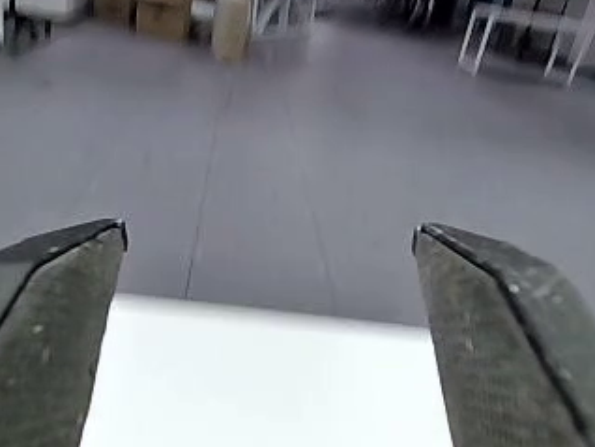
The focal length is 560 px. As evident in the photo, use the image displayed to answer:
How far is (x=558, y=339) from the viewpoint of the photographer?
2.48 inches

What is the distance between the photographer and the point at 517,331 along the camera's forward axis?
2.59 inches

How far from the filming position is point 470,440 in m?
0.078

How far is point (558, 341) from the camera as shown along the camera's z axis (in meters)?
0.063

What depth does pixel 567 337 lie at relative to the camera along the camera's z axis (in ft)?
0.208

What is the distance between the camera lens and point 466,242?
8.4cm

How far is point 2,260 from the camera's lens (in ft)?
0.243
